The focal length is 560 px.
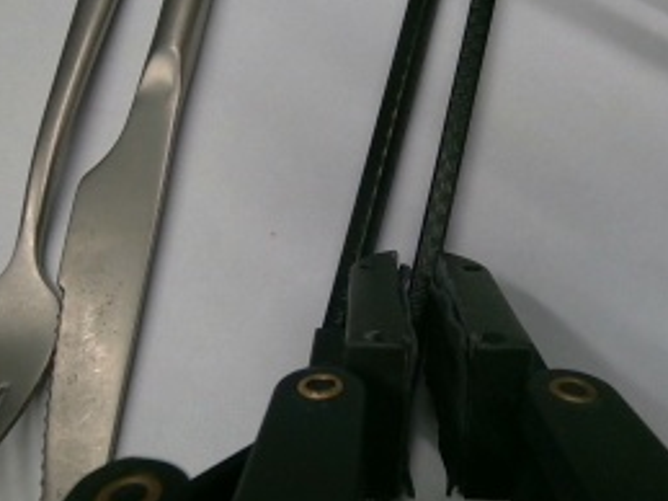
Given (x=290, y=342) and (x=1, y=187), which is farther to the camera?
(x=1, y=187)

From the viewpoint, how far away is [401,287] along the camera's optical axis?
0.086m

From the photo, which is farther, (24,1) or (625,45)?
(24,1)

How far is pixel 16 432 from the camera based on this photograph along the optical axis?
115 mm

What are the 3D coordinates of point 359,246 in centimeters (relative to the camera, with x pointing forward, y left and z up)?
(11.7, -0.6, 0.1)

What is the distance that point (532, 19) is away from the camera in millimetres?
131

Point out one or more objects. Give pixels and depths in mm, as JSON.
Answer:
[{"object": "single knife", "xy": [117, 282], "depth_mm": 123}]

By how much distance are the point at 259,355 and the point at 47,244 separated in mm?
58

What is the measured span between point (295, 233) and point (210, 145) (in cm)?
3.2

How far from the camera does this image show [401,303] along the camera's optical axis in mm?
81

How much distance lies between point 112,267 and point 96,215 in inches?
0.55

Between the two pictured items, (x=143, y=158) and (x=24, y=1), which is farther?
(x=24, y=1)

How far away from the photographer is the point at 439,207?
117mm

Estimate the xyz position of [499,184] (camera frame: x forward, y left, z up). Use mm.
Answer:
(117, -35, 14)

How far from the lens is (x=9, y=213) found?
13.3 centimetres

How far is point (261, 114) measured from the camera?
0.133 metres

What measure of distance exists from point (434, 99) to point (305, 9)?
43mm

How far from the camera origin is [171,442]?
0.356 ft
